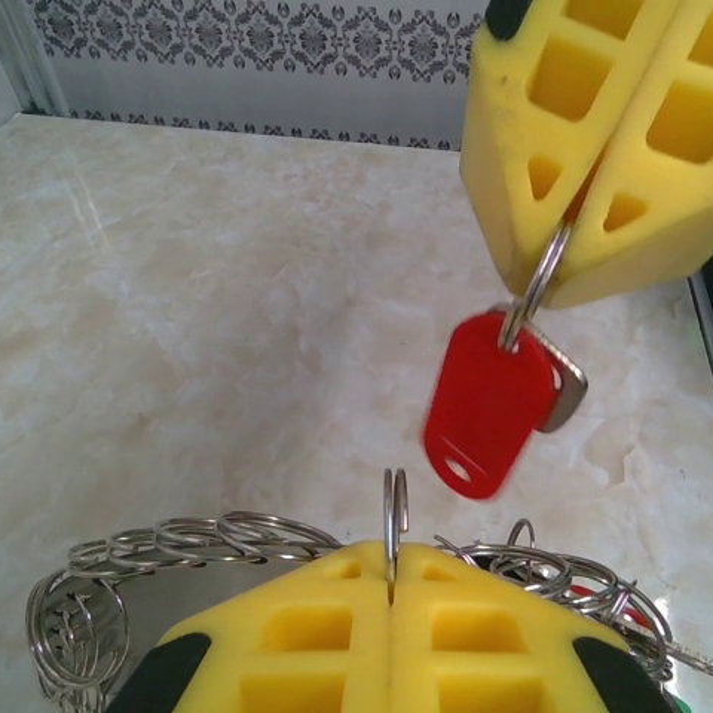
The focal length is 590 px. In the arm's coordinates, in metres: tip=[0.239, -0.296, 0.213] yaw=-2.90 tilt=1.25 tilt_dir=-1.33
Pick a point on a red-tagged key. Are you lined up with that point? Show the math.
Red-tagged key: pixel (486, 409)
Where the gripper would land if lowered straight down: below the image
Error right in the image ≈ 0.017 m
Error up in the image ≈ 0.026 m
Image right, in the arm's axes = (cos(yaw), sin(yaw)) = (cos(-2.90), sin(-2.90)) = (-0.971, -0.239)
Image up, in the arm's axes = (-sin(yaw), cos(yaw)) = (0.239, -0.971)
Move = error right * image right + error up * image up = 0.017 * (-0.971, -0.239) + 0.026 * (0.239, -0.971) = (-0.010, -0.029) m
Target = tip + move = (0.239, -0.296) + (-0.010, -0.029) = (0.229, -0.325) m
Length of the move = sqrt((-0.010)^2 + (-0.029)^2) = 0.031 m
Lined up (within 0.02 m)? 0.031 >= 0.02, so no
